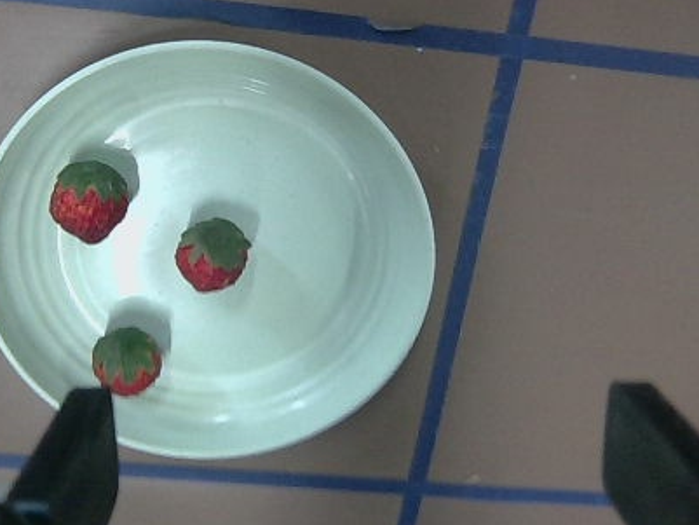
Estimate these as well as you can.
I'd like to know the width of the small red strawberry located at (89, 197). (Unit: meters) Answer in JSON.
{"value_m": 0.029}
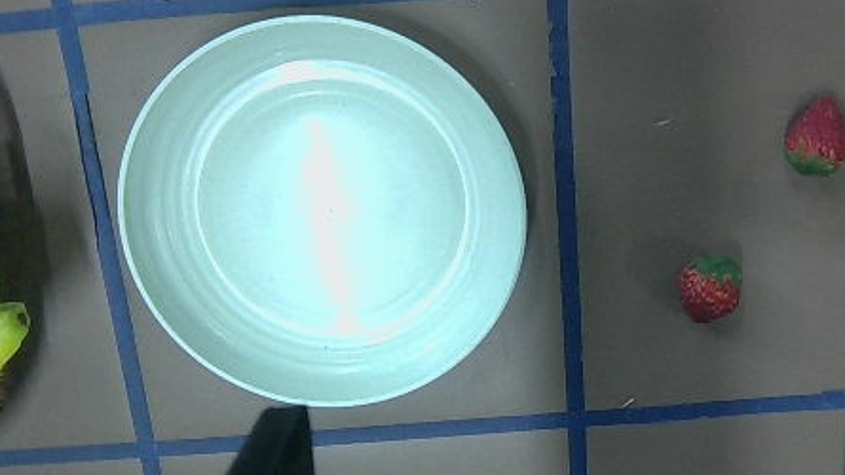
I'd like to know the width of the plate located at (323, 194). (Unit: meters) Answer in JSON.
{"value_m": 0.197}
